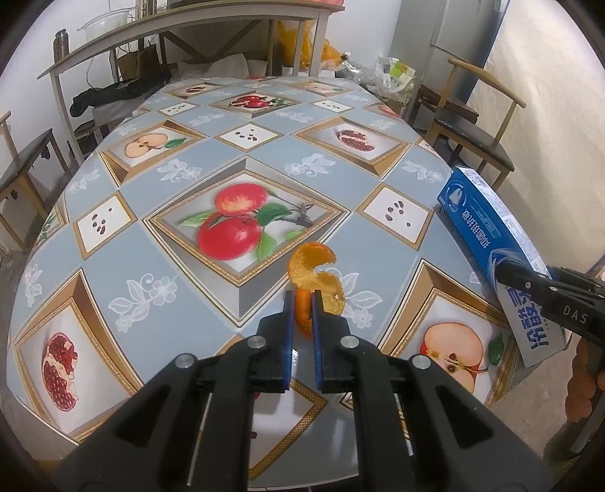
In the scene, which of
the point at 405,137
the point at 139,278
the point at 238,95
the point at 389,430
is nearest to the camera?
the point at 389,430

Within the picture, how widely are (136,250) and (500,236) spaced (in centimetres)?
30.2

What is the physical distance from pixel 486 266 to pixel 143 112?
57.6cm

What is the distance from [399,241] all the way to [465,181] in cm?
9.3

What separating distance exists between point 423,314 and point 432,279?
0.035 m

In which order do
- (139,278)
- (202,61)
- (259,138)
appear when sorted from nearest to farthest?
(139,278) → (259,138) → (202,61)

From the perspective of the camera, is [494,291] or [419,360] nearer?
[419,360]

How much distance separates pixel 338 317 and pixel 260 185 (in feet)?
0.505

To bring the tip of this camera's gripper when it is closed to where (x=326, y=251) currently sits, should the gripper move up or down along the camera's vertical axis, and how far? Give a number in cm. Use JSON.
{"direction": "up", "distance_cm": 2.8}

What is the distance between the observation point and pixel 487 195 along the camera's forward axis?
161 millimetres

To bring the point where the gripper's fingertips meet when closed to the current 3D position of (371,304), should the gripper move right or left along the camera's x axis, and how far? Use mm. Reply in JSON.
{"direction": "right", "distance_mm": 46}

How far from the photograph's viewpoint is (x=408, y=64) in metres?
1.300

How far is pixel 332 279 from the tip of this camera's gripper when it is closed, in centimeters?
2.1

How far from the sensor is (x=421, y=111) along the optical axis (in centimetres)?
119.7

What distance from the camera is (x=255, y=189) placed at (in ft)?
0.683

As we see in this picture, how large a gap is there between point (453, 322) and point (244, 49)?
1.729 m

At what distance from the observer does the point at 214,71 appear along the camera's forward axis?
0.926m

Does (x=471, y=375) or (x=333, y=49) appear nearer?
(x=471, y=375)

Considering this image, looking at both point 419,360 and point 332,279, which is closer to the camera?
point 419,360

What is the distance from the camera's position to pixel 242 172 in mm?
223

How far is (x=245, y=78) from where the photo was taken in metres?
0.513

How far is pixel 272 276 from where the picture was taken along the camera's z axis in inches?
6.15

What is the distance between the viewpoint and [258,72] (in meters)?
1.030

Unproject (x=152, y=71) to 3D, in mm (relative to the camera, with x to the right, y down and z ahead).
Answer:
(-1019, -1137, 989)

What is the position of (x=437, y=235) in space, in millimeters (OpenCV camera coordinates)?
(130, -5, 200)

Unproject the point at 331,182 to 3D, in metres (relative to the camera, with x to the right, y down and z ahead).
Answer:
(0.028, -0.059, 0.228)

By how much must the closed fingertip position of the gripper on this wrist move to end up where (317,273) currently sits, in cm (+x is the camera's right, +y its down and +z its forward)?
(0.8, -1.6, 0.3)
